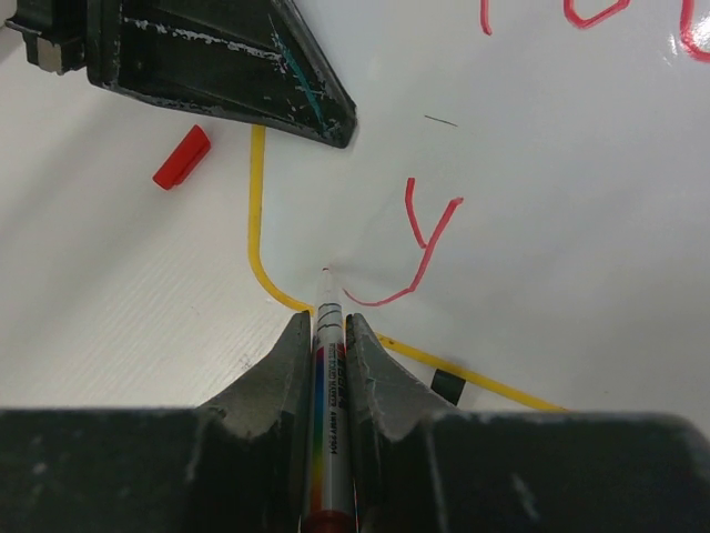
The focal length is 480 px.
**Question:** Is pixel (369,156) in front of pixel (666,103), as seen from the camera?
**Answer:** No

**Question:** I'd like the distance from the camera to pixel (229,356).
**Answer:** 25.0 cm

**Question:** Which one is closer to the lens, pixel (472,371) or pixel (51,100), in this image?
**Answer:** Pixel (472,371)

